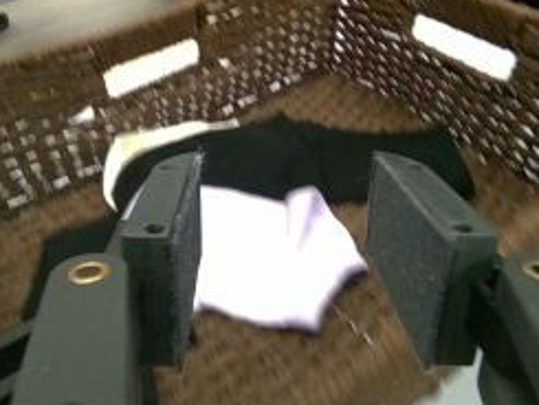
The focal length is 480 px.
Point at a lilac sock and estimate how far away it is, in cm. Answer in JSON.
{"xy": [276, 258], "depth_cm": 29.7}
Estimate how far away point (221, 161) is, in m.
0.34
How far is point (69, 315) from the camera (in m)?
0.06
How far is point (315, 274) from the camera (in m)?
0.29
